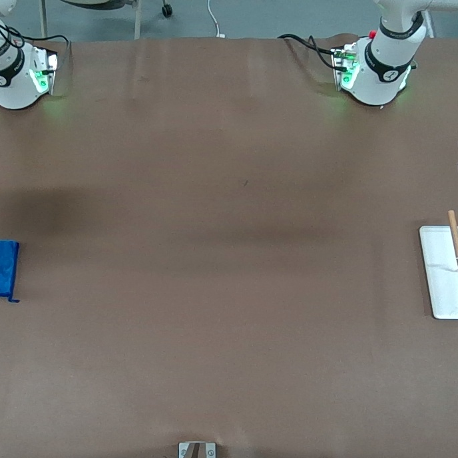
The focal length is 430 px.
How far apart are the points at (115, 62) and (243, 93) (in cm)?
41.8
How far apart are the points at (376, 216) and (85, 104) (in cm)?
89.5
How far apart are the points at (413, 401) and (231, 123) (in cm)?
85.7
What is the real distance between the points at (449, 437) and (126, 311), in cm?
79.1
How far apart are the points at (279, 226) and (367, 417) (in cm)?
49.9
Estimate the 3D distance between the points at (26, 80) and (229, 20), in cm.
165.2
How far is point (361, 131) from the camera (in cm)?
125.6
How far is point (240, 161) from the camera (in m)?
1.23
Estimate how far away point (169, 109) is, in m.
1.28
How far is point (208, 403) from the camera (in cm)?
100.6
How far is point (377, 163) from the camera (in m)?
1.22
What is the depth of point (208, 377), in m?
1.02
